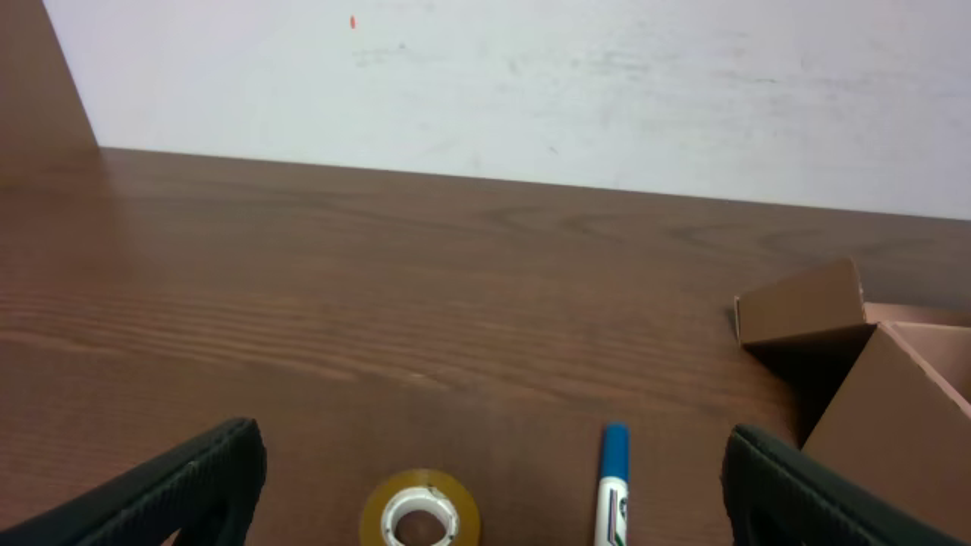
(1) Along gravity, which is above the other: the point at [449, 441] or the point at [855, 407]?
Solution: the point at [855, 407]
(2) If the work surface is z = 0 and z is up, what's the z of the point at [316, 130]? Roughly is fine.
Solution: about 46 millimetres
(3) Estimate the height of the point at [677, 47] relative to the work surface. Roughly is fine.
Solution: about 164 millimetres
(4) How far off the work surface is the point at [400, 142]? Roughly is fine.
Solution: about 40 millimetres
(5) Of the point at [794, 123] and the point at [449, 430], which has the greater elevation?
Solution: the point at [794, 123]
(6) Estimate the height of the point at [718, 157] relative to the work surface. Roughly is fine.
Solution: about 54 millimetres
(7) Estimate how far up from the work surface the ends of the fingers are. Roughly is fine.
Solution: about 160 millimetres
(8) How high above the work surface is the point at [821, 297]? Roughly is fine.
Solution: about 78 millimetres
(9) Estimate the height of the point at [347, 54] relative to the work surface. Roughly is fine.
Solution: about 134 millimetres
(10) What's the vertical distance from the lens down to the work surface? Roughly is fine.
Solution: about 240 millimetres
